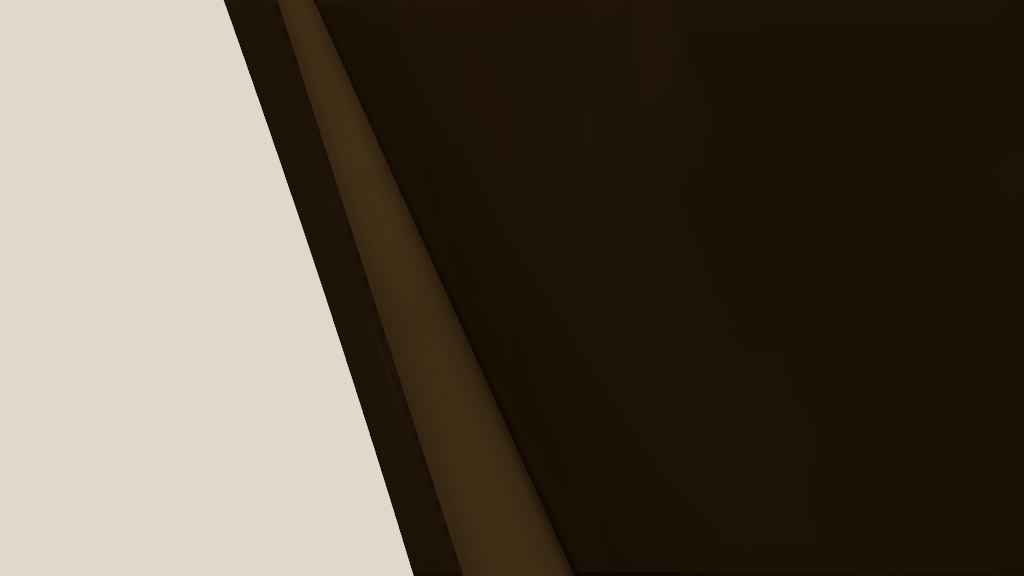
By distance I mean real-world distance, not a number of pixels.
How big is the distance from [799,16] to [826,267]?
0.127 ft

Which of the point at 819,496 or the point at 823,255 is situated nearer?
the point at 823,255

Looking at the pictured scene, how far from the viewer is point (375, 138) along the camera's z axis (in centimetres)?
100.7

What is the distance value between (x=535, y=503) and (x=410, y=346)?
0.690ft

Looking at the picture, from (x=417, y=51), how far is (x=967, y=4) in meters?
0.39

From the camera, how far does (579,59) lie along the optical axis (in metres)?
0.19

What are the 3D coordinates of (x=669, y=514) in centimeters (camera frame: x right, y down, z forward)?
(5.2, 7.4, 23.9)

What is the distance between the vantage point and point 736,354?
15.6 centimetres

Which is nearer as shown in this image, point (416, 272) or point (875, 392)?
point (875, 392)

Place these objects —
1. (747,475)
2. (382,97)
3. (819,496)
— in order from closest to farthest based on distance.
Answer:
(819,496)
(747,475)
(382,97)

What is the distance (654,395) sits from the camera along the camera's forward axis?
21.6cm

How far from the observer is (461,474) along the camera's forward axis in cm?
56.4

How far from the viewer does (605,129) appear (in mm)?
188

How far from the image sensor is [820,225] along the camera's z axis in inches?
4.49

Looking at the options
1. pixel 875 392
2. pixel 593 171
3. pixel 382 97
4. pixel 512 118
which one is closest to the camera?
pixel 875 392

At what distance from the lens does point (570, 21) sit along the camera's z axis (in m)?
0.19

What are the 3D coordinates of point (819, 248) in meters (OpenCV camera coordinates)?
(0.049, -0.006, 0.116)

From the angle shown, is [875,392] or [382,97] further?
[382,97]

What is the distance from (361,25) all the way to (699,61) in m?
0.64

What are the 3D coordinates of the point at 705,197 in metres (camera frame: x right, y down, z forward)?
(0.039, -0.018, 0.147)

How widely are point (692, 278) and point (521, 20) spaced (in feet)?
0.35

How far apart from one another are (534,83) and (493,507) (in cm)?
38.1

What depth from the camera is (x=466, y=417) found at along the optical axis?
0.61m
